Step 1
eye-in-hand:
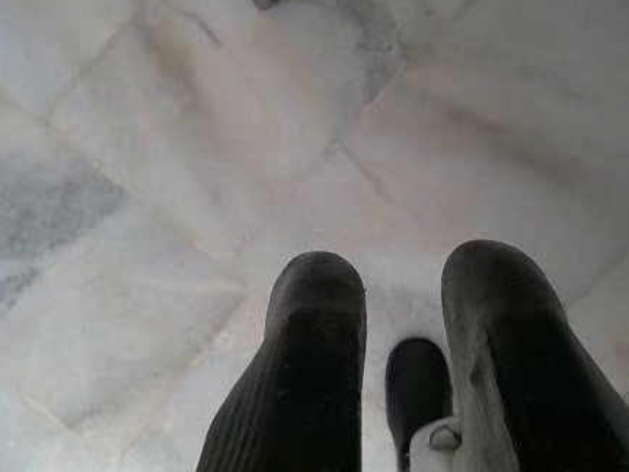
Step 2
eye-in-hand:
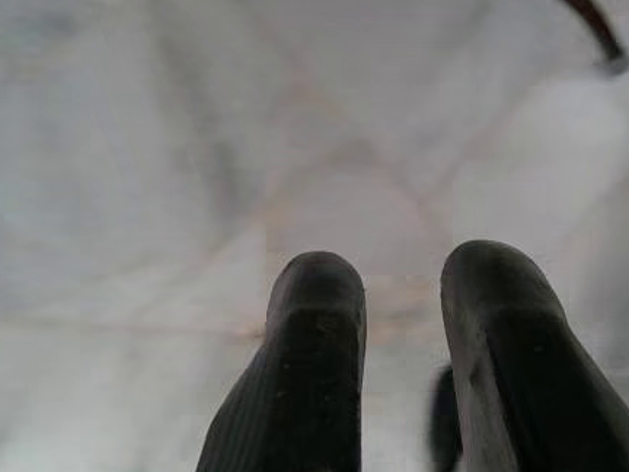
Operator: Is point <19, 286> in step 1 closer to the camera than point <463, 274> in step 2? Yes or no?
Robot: no
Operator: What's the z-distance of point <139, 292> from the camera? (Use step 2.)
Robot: 65.6 centimeters
